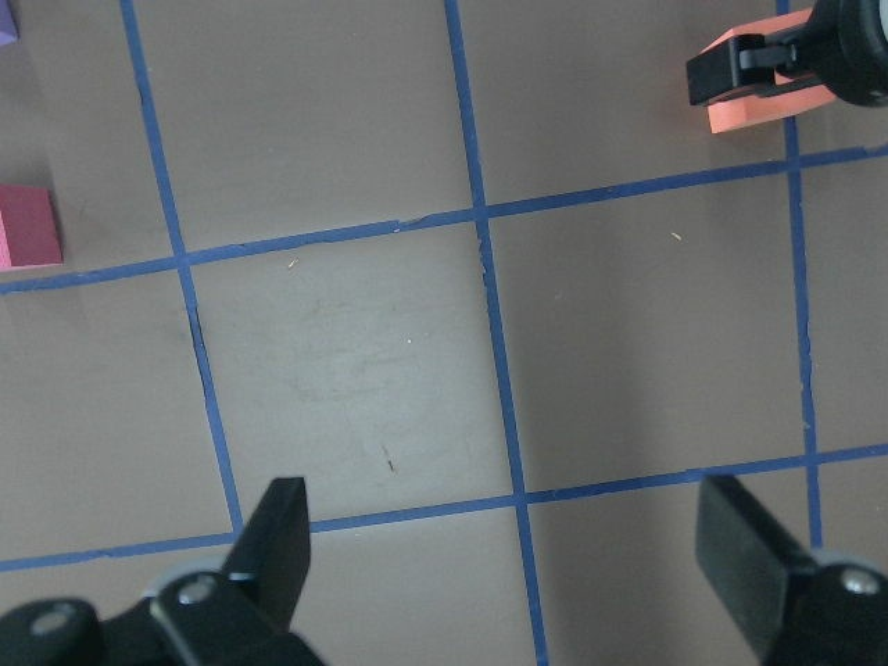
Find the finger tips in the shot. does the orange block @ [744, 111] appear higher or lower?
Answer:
Higher
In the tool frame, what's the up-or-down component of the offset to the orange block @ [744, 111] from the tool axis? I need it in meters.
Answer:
Up 0.126 m
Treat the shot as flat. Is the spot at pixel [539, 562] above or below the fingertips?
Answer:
Below
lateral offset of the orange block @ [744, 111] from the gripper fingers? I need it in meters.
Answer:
Right 0.176 m
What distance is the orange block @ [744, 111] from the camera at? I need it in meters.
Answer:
0.437 m
